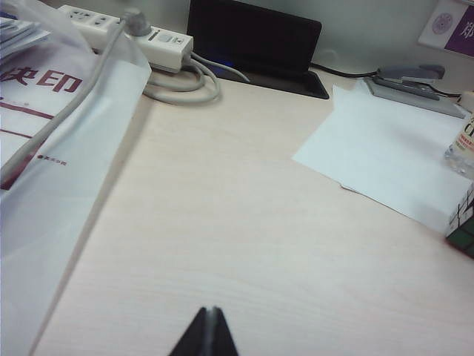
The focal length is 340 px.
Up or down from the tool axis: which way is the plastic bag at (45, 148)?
down
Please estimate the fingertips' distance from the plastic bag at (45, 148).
239 mm
